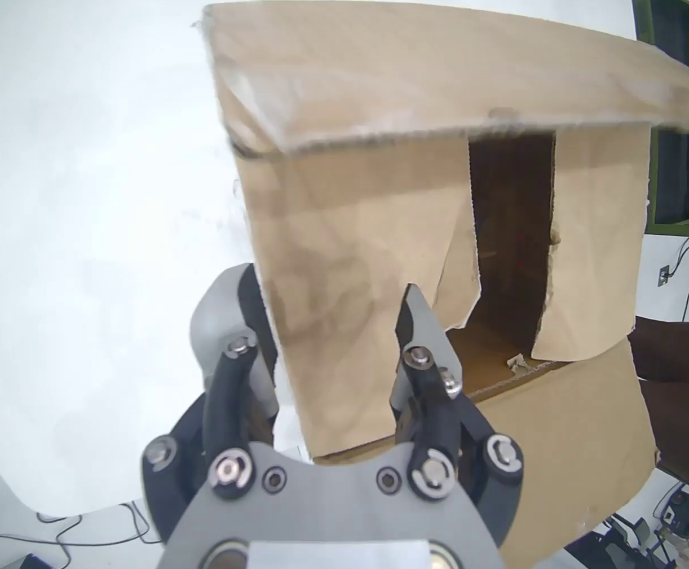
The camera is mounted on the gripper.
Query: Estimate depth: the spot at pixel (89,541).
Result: 832 mm
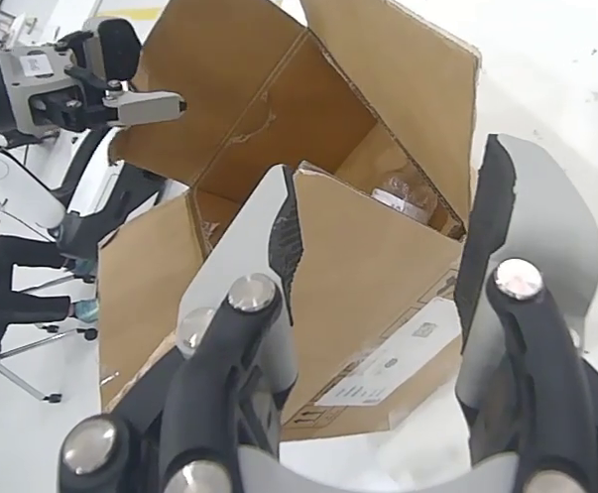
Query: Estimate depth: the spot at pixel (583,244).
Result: 85 mm
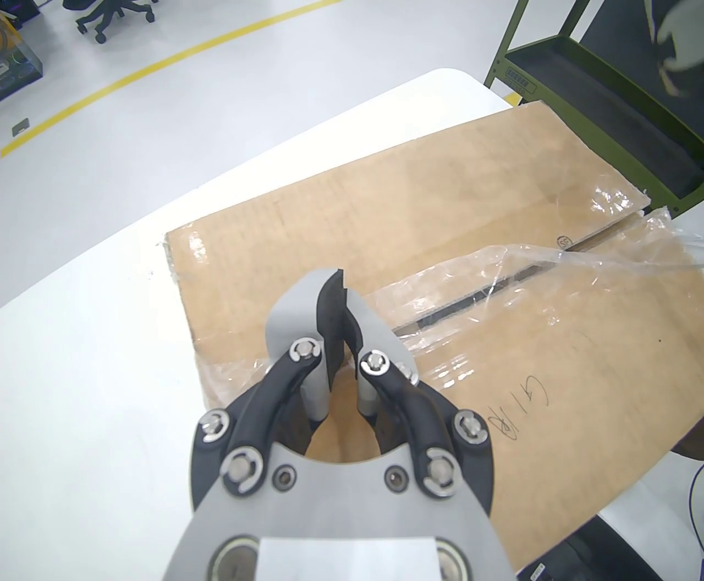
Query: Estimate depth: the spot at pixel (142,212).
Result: 1138 mm
